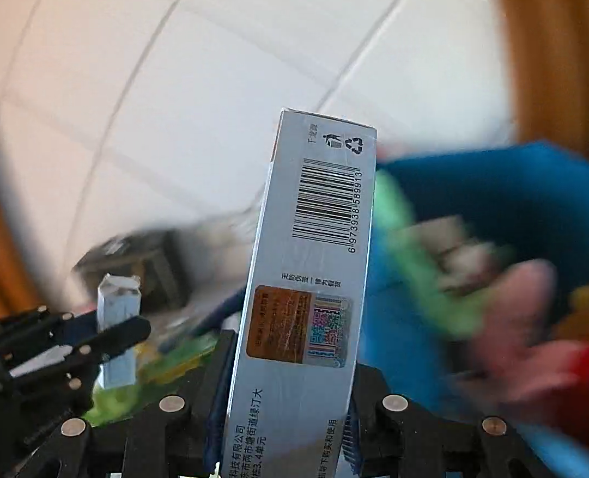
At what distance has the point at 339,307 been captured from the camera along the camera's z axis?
3.40 inches

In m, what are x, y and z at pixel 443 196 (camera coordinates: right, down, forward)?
(0.280, -0.081, 0.583)

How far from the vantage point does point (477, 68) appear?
2.190ft

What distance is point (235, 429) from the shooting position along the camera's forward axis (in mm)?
76

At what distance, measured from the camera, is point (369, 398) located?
8.3 cm

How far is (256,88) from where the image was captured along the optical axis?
2.302ft

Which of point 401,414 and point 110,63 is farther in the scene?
point 110,63

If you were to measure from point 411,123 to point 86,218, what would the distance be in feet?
2.952

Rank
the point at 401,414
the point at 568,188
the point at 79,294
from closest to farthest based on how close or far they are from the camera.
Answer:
the point at 401,414
the point at 568,188
the point at 79,294

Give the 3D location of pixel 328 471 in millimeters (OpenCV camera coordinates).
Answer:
(10, 64, 77)

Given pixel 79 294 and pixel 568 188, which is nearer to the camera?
pixel 568 188

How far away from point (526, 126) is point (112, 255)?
3.440 feet

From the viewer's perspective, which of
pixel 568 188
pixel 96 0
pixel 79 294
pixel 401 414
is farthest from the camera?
pixel 79 294

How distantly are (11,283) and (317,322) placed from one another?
3.821 ft

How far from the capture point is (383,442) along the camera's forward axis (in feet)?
0.230

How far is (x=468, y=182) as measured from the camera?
0.568 m

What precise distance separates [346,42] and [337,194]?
716 millimetres

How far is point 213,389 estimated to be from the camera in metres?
0.082

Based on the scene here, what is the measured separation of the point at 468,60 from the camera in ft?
2.166

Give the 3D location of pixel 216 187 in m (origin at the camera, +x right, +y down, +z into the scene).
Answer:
(-0.190, -0.128, 0.803)

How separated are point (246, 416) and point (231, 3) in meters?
0.792

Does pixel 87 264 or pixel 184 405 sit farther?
pixel 87 264

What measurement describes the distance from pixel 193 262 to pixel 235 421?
33.67 inches
